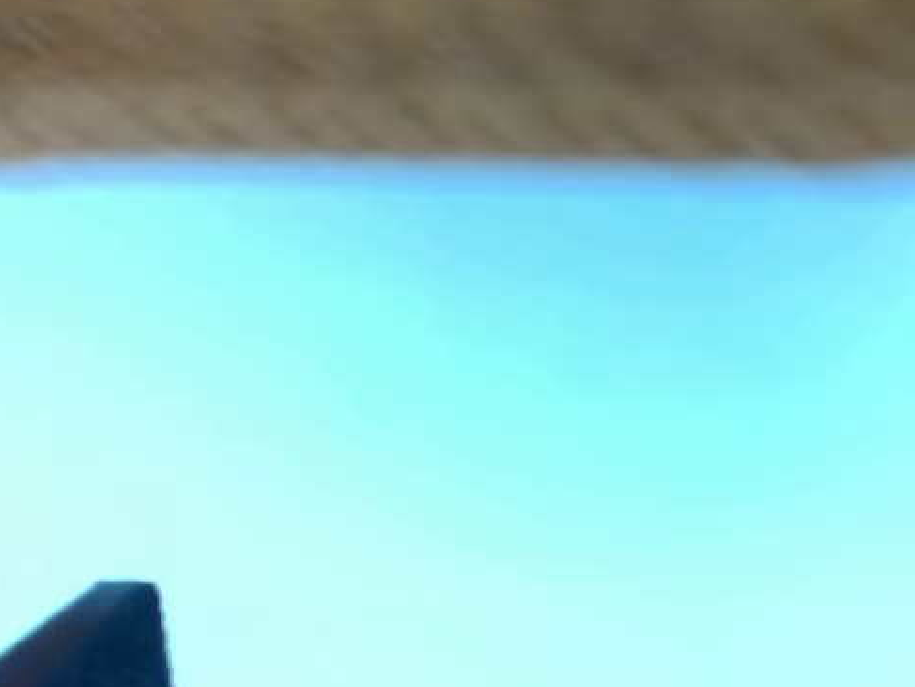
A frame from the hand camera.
Quick sanity check: is the tan basket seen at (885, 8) closer than 26cm to the end effector tips?
A. Yes B. No
-> A. Yes
